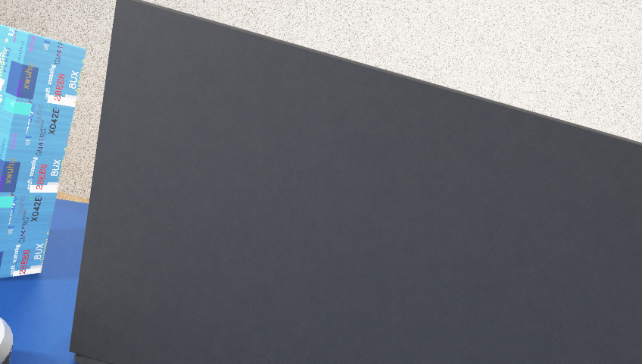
Comparing pixel 58,142 with pixel 278,259, the nearer to the camera is pixel 278,259.
From the lens, pixel 144,264 is about 24.7cm away.
A straight line from pixel 305,318 to pixel 427,234 would be 7.7cm long.
Measured in 3D, the distance from pixel 247,164 to pixel 278,259 is 5.1cm.
